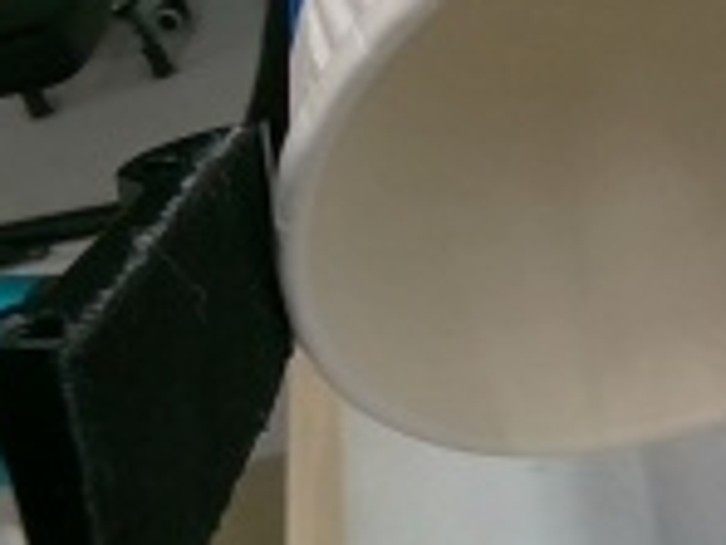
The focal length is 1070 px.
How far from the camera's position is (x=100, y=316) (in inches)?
3.01

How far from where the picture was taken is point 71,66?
1.324 ft

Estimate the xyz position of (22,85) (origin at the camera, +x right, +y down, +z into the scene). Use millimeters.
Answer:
(-116, -66, 405)

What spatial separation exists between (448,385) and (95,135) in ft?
5.94

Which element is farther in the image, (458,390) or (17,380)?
(458,390)

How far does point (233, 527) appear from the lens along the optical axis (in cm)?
37.6

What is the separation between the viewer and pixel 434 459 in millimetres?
256

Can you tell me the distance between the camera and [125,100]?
1950mm

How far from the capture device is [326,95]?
0.09m

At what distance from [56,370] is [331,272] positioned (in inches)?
1.44

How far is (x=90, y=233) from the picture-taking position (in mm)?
1584

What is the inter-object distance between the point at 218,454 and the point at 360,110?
32 mm

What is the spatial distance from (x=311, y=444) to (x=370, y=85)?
0.19 m

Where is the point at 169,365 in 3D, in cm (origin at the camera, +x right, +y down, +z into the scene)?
(-1.4, 0.7, 8.5)

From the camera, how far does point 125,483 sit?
79 mm
